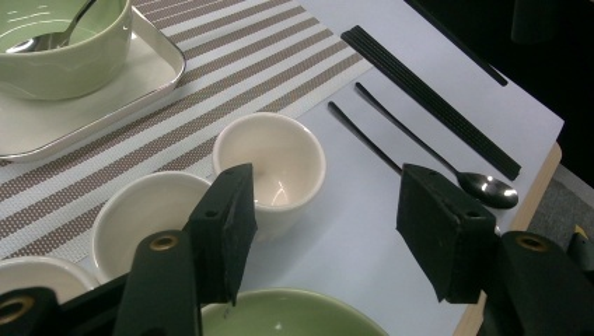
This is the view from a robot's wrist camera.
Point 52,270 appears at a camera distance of 12 centimeters.
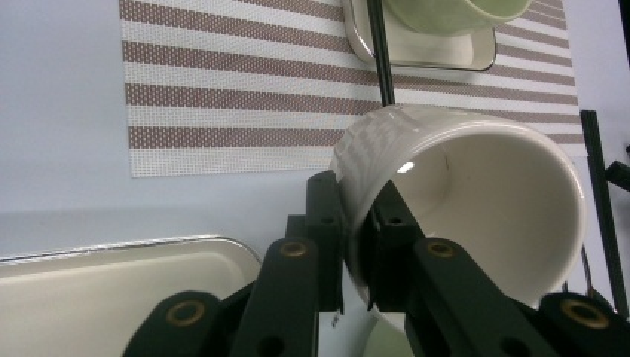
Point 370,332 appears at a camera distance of 21 centimeters.
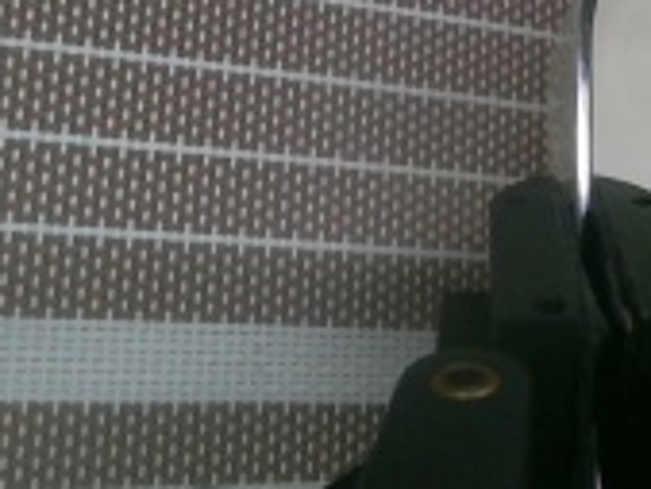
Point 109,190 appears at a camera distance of 13 centimeters.
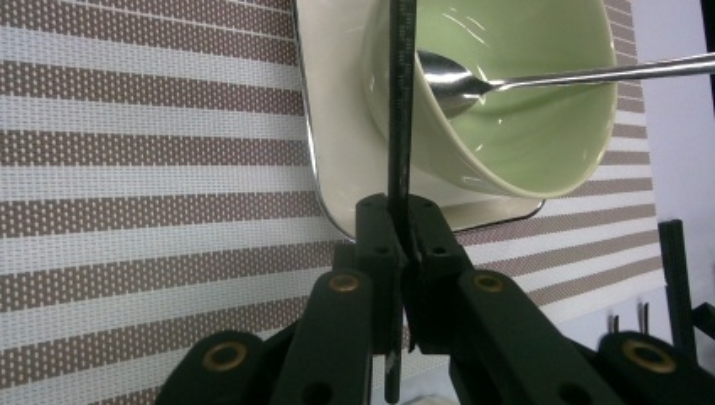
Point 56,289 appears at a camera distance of 12 centimeters.
